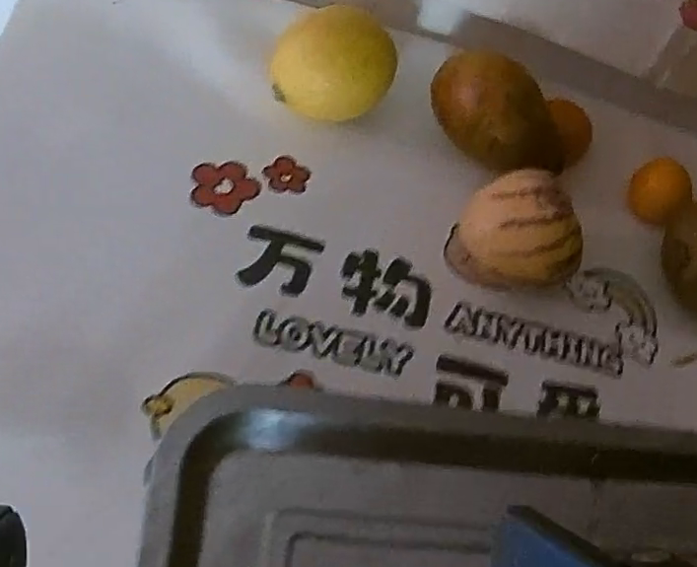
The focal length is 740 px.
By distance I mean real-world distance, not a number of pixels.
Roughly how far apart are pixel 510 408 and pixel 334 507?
0.088 meters

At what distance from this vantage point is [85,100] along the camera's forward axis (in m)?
0.346

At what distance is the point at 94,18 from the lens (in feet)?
1.217

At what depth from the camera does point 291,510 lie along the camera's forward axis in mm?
266

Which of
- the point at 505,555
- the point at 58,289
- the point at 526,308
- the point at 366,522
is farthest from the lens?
the point at 526,308

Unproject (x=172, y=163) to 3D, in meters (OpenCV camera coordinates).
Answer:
(-0.082, -0.058, 0.336)

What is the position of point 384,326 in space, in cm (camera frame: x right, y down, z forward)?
(1.6, 1.8, 31.3)

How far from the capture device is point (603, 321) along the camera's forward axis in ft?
1.097

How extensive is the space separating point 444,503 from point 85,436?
0.144 metres

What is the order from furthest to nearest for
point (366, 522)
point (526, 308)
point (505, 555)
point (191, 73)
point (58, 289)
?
point (191, 73) → point (526, 308) → point (58, 289) → point (366, 522) → point (505, 555)

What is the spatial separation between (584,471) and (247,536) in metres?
0.142

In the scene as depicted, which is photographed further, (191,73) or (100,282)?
(191,73)

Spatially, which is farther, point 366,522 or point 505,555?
point 366,522

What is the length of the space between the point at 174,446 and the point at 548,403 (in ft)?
0.525

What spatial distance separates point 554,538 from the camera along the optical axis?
0.373ft

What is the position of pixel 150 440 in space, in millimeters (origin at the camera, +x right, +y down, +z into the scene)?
(-76, 61, 271)

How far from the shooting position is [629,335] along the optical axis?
33.3 centimetres

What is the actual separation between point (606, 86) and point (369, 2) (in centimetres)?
14.4

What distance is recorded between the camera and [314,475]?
0.900 feet

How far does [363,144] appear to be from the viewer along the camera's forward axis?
35.9cm

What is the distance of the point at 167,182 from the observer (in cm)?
33.0

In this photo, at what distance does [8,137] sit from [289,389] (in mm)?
191
